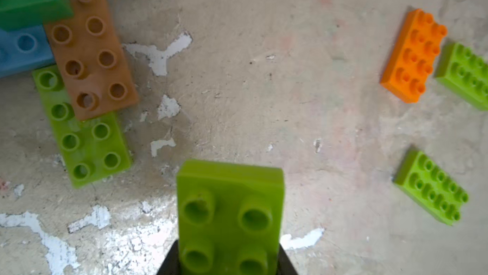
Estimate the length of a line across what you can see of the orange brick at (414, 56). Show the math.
True size ~ 3.5 cm
Endpoints: (394, 48), (433, 64)
Size in pixels = sqrt((433 - 394)**2 + (64 - 48)**2) = 42 px
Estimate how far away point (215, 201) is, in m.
0.071
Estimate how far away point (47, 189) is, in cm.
13.6
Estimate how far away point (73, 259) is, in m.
0.140
